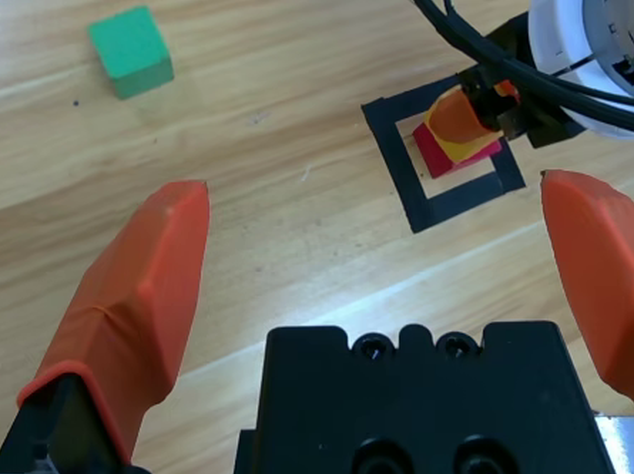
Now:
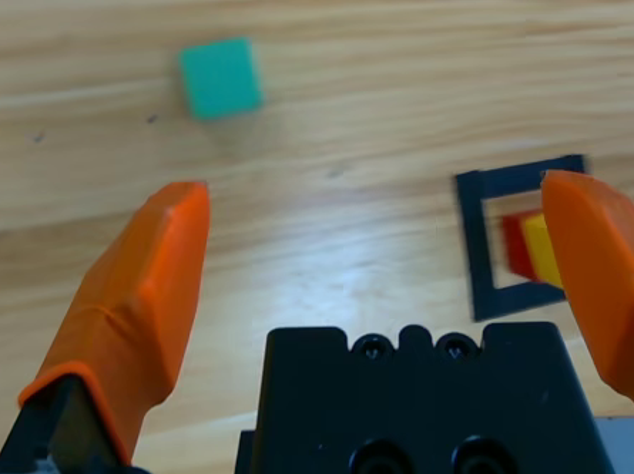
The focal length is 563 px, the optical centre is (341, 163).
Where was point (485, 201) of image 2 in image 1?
[398, 123]
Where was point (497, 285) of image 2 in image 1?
[427, 195]
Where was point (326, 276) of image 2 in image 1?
[265, 215]
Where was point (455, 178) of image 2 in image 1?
[362, 108]
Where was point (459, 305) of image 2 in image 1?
[395, 220]
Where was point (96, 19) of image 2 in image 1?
[11, 27]
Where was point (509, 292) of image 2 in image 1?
[439, 200]
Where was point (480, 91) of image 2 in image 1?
[368, 32]
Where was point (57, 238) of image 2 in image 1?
[1, 224]
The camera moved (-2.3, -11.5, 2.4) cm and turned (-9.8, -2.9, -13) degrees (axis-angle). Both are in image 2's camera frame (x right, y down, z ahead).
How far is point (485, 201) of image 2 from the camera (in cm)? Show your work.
Match in image 1: (398, 123)
Lens distortion: small
Corrected for the turn = (398, 123) rotated by (9.8, 2.9, 13) degrees = (448, 42)
Disparity in y = 42 - 201 = -159 px
Pixels from centre = 42 - 163 = -121 px
Depth = (focal length · move down - pixels from centre · move ahead) / disparity = (563 · (-11.5) - (-121) · 2.4) / (-159) = (-6474.5 - (-290.4)) / (-159) = -6184.1 / (-159) = 38.9 cm
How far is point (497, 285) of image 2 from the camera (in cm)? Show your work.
Match in image 1: (427, 195)
Lens distortion: small
Corrected for the turn = (427, 195) rotated by (9.8, 2.9, 13) degrees = (458, 121)
Disparity in y = 121 - 285 = -164 px
Pixels from centre = 121 - 163 = -42 px
Depth = (focal length · move down - pixels from centre · move ahead) / disparity = (563 · (-11.5) - (-42) · 2.4) / (-164) = (-6474.5 - (-100.8)) / (-164) = -6373.7 / (-164) = 38.9 cm
